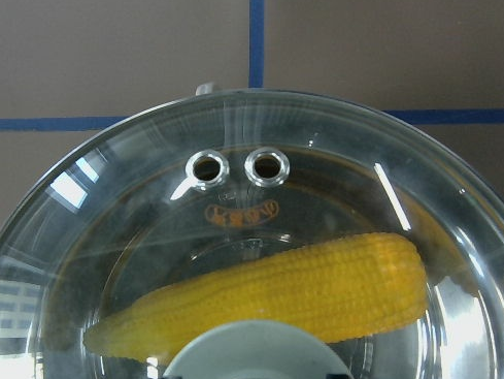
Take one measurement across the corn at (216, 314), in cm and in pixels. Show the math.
True span ≈ 17.4 cm
Edge pixels: (85, 341), (424, 272)
Span in the image = √((424 - 85)² + (341 - 272)²) = 346 px
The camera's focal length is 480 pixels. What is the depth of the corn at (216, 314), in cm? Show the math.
Depth = focal length · true span / span in the image = 480 · 17.4 / 346 = 24.1 cm
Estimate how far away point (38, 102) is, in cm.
34.2
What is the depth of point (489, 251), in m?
0.202
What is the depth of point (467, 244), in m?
0.208
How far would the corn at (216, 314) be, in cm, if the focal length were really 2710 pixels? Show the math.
Depth = focal length · true span / span in the image = 2710 · 17.4 / 346 = 136.3 cm
